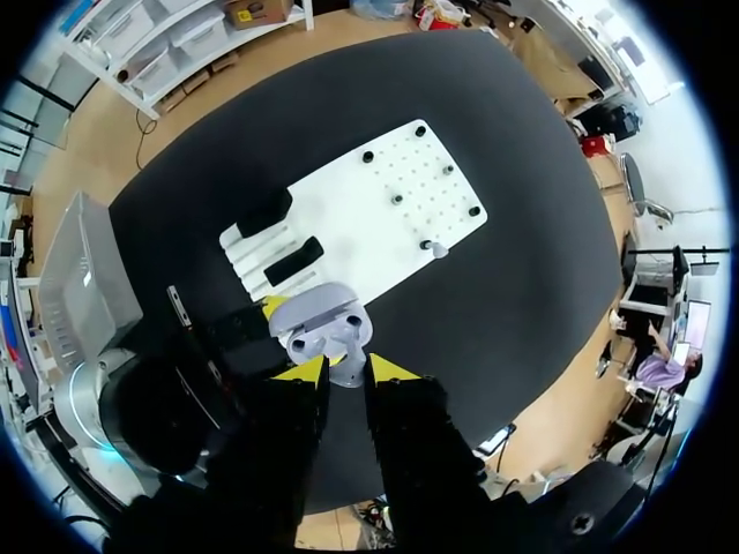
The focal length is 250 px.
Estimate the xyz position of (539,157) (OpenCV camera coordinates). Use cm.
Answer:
(30.2, -18.4, 28.4)

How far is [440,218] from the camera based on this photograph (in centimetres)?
27.0

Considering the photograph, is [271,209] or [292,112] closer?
[271,209]

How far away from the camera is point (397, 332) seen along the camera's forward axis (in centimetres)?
27.5

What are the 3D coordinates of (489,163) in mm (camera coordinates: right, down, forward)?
(184, -146, 277)

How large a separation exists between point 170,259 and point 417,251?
0.315 meters

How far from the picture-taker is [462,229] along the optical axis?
272mm

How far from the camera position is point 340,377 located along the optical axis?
98 millimetres

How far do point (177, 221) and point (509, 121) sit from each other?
0.512 meters

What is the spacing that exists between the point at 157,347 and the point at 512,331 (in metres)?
0.510

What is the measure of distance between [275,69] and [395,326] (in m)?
1.480

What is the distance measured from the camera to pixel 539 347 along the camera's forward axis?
29.0 cm

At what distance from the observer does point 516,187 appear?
281mm

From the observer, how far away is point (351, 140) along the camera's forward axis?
26.7cm

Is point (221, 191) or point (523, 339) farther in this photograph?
point (523, 339)

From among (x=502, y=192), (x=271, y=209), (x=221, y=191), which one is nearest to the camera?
(x=271, y=209)

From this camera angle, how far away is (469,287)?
279mm

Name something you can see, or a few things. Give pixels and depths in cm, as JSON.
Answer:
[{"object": "case", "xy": [322, 316], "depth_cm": 12.2}]
